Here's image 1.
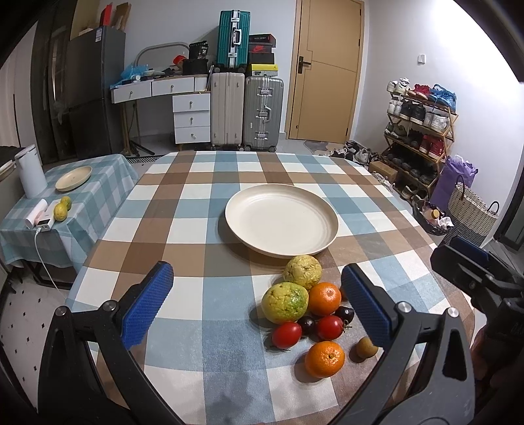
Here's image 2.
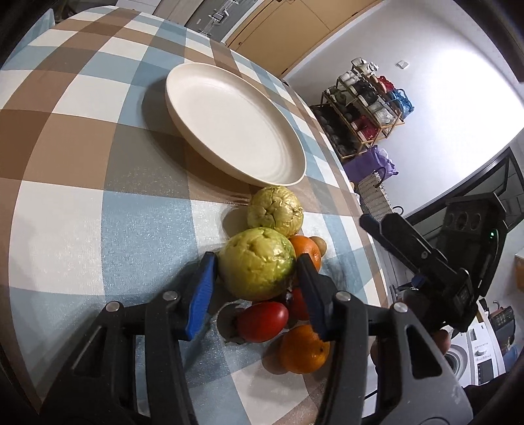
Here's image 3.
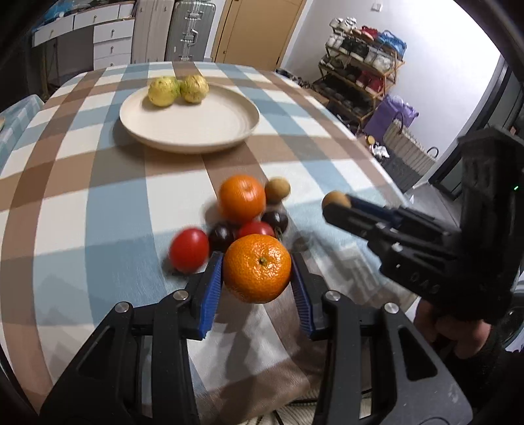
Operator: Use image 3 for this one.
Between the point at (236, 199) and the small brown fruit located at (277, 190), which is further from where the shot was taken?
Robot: The small brown fruit located at (277, 190).
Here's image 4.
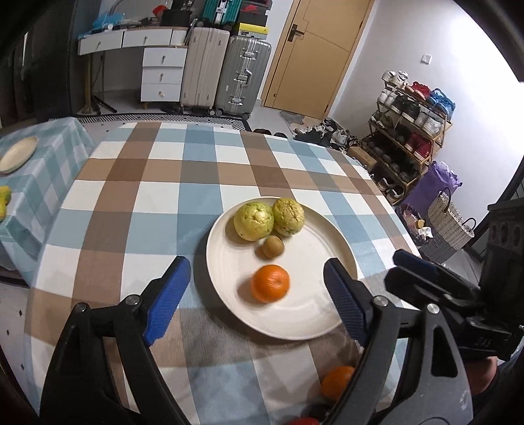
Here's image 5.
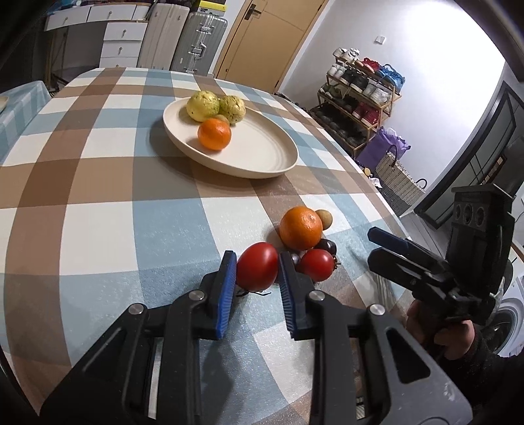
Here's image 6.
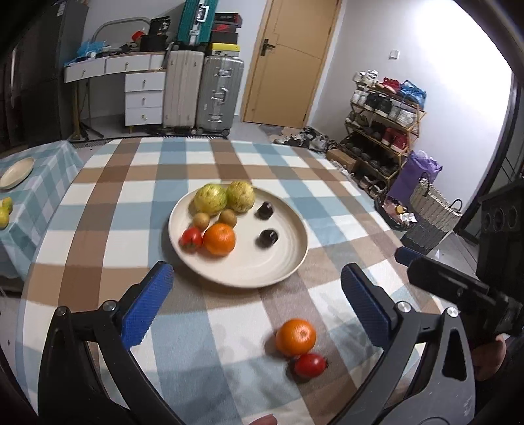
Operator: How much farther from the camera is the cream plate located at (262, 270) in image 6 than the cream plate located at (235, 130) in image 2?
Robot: 0.04 m.
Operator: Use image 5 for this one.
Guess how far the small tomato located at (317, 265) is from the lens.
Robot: Approx. 0.16 m.
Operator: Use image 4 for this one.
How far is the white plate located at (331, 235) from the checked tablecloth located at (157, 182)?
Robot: Approx. 0.28 m.
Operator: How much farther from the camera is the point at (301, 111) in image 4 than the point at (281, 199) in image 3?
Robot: 2.14 m.
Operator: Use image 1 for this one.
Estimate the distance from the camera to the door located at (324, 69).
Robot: Approx. 1.95 m.
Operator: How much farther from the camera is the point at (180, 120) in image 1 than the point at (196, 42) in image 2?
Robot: 1.35 m.
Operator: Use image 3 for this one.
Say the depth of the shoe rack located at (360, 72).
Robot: Approx. 1.24 m.
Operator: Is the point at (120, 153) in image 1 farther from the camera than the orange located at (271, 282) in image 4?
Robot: Yep.
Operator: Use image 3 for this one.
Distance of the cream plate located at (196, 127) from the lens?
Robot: Approx. 0.25 m.
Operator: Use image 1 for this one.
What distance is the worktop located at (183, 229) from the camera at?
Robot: Approx. 0.33 m.
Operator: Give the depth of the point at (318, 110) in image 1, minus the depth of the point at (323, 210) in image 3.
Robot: 2.12 m.
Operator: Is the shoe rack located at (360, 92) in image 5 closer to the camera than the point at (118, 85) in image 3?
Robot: Nope.
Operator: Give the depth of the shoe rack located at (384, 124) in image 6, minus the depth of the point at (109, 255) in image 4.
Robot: 1.22 m.
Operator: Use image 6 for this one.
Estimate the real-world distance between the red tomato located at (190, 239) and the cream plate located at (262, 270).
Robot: Approx. 0.10 m.
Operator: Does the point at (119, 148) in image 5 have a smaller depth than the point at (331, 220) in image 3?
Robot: Nope.
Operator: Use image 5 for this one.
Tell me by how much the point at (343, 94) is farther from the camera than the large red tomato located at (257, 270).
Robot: Approx. 1.45 m.
